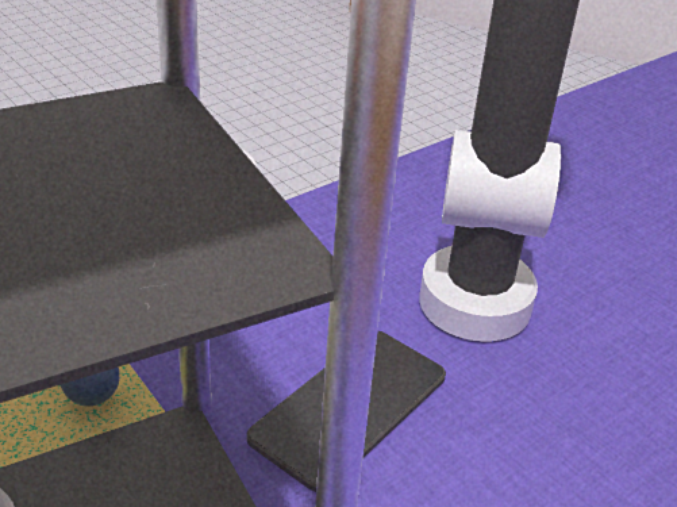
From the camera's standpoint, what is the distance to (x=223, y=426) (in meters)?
0.637

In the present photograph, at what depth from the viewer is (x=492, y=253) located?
0.691 metres

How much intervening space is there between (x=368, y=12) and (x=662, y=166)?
77.1 cm

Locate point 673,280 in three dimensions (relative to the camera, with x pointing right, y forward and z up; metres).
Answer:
(0.306, 0.806, -0.025)

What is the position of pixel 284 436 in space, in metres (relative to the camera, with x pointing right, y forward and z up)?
(-0.038, 0.622, -0.127)

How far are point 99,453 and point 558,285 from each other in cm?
41.6

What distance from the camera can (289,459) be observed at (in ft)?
1.989

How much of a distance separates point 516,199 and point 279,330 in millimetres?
217

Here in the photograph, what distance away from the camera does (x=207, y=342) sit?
23.87 inches

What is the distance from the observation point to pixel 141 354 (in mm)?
323

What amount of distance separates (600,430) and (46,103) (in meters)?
0.445

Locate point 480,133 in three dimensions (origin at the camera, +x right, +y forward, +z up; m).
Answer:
(0.103, 0.643, 0.087)

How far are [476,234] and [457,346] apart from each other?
0.316 ft

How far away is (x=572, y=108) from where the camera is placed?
1.067m

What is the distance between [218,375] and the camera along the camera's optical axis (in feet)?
2.222

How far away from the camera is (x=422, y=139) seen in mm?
2493

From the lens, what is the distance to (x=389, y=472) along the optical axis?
2.009ft
